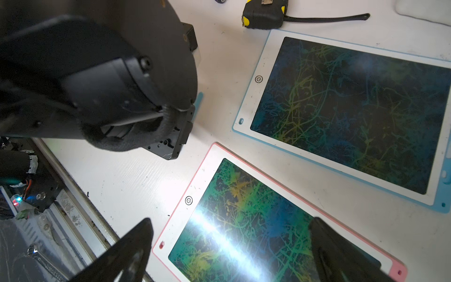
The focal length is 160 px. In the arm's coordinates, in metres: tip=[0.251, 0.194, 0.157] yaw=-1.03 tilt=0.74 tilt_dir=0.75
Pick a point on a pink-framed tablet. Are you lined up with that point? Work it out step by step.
Pink-framed tablet: pixel (243, 219)
Going straight down, the gripper lands at: (246, 202)
Offset right in the picture ≈ -0.003 m
Offset up in the picture ≈ -0.021 m
Picture right, in the arm's axes = (cos(yaw), sin(yaw)) = (cos(-1.03), sin(-1.03)) = (0.515, -0.857)
Picture up, in the arm's axes = (-sin(yaw), cos(yaw)) = (0.857, 0.515)
Move = offset right × picture right + offset up × picture up = -0.003 × (0.515, -0.857) + (-0.021) × (0.857, 0.515) = (-0.020, -0.008) m
Target = tip + move = (0.251, 0.194) + (-0.020, -0.008) = (0.231, 0.186) m
Distance to move = √((-0.020)² + (-0.008)²) = 0.022 m
Lined up (within 0.02 m)? 0.022 ≥ 0.02, so no
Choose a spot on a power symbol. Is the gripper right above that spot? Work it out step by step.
Power symbol: pixel (258, 79)
Going straight down, the gripper lands at: (246, 202)
Offset right in the picture ≈ 0.026 m
Offset up in the picture ≈ 0.185 m
Picture right, in the arm's axes = (cos(yaw), sin(yaw)) = (cos(-1.03), sin(-1.03)) = (0.515, -0.857)
Picture up, in the arm's axes = (-sin(yaw), cos(yaw)) = (0.857, 0.515)
Move = offset right × picture right + offset up × picture up = 0.026 × (0.515, -0.857) + 0.185 × (0.857, 0.515) = (0.172, 0.073) m
Target = tip + move = (0.251, 0.194) + (0.172, 0.073) = (0.423, 0.267) m
Distance to move = √(0.172² + 0.073²) = 0.187 m
Lined up (within 0.02 m)? 0.187 ≥ 0.02, so no
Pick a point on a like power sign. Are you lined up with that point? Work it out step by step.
Like power sign: pixel (189, 201)
Going straight down, the gripper lands at: (246, 202)
Offset right in the picture ≈ -0.090 m
Offset up in the picture ≈ -0.001 m
Picture right, in the arm's axes = (cos(yaw), sin(yaw)) = (cos(-1.03), sin(-1.03)) = (0.515, -0.857)
Picture up, in the arm's axes = (-sin(yaw), cos(yaw)) = (0.857, 0.515)
Move = offset right × picture right + offset up × picture up = -0.090 × (0.515, -0.857) + (-0.001) × (0.857, 0.515) = (-0.047, 0.077) m
Target = tip + move = (0.251, 0.194) + (-0.047, 0.077) = (0.204, 0.271) m
Distance to move = √((-0.047)² + 0.077²) = 0.090 m
Lined up (within 0.02 m)? 0.090 ≥ 0.02, so no
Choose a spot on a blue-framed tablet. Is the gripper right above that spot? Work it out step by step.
Blue-framed tablet: pixel (341, 117)
Going straight down, the gripper lands at: (246, 202)
Offset right in the picture ≈ 0.141 m
Offset up in the picture ≈ 0.112 m
Picture right, in the arm's axes = (cos(yaw), sin(yaw)) = (cos(-1.03), sin(-1.03)) = (0.515, -0.857)
Picture up, in the arm's axes = (-sin(yaw), cos(yaw)) = (0.857, 0.515)
Move = offset right × picture right + offset up × picture up = 0.141 × (0.515, -0.857) + 0.112 × (0.857, 0.515) = (0.169, -0.063) m
Target = tip + move = (0.251, 0.194) + (0.169, -0.063) = (0.420, 0.131) m
Distance to move = √(0.169² + (-0.063)²) = 0.180 m
Lined up (within 0.02 m)? 0.180 ≥ 0.02, so no
